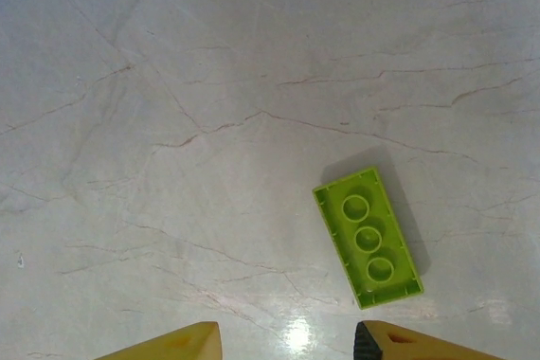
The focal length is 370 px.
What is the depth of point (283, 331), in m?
0.211
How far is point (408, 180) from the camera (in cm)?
17.8
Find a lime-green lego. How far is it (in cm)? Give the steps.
Pixel: (355, 207)
Opposite edges: (343, 178), (391, 299)
Apparent size = √((391 - 343)² + (299 - 178)²) = 130 px
Actual size ≈ 6.3 cm
Depth = focal length × actual size / apparent size = 370 × 6.3 / 130 = 17.9 cm
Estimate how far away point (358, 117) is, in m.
0.179
